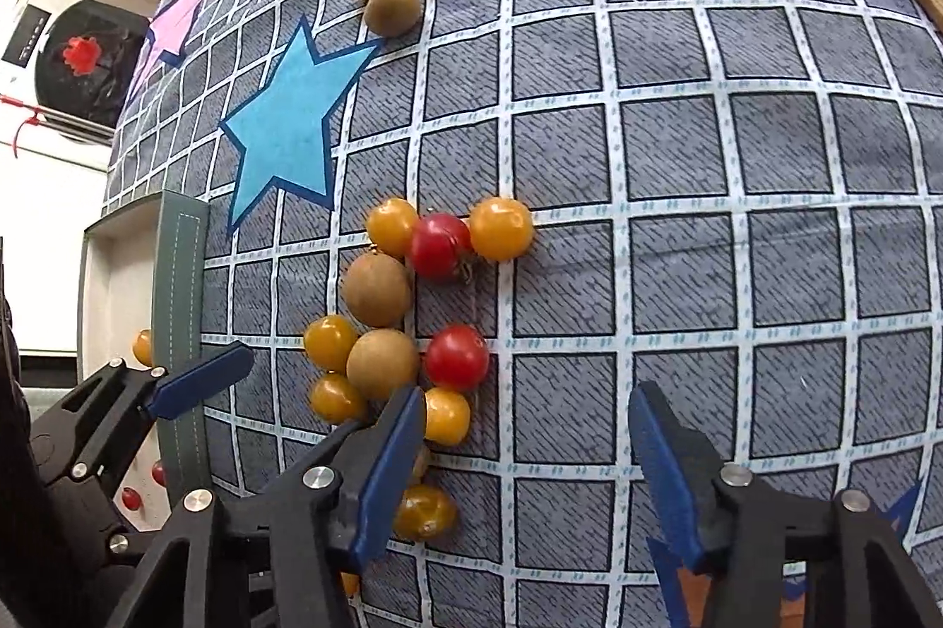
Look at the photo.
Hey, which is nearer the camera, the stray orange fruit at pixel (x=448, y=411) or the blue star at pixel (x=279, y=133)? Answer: the stray orange fruit
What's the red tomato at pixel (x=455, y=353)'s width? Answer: 2.1 centimetres
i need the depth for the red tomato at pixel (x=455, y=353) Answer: 13.6 centimetres
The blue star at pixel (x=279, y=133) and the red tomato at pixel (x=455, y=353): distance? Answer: 16.1 centimetres
